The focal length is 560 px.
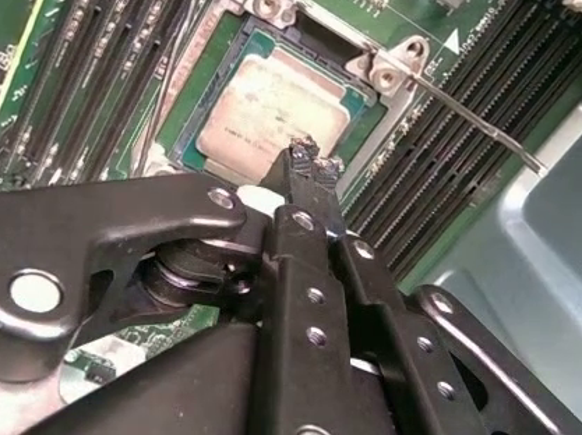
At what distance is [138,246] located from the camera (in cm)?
9.5

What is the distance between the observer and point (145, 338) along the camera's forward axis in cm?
23.9

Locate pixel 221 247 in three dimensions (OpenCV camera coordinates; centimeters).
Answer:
(-1.4, 0.6, 10.9)

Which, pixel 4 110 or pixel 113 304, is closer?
pixel 113 304

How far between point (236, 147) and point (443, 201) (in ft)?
0.28

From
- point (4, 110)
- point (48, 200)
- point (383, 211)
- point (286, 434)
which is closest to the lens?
point (286, 434)

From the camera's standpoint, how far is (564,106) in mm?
203

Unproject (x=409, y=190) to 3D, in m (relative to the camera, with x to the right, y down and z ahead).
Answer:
(0.044, -0.010, 0.211)

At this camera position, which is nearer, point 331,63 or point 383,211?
point 331,63

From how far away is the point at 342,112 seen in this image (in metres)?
0.19

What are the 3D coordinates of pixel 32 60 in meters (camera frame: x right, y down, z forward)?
(-0.077, -0.047, 0.160)

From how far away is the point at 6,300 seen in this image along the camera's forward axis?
0.07 metres

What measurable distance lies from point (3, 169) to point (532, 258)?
182mm

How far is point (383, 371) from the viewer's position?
0.10m

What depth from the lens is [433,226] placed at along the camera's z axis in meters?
0.22

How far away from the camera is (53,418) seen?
0.06 metres

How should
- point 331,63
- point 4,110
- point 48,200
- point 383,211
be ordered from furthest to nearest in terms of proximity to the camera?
point 383,211 > point 331,63 > point 4,110 > point 48,200

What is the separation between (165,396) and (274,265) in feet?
0.13

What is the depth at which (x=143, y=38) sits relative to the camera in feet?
0.57

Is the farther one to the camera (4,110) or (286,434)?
(4,110)

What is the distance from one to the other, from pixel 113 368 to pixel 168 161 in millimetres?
108

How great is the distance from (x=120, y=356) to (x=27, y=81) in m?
0.13

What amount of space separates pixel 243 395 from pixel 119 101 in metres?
0.14
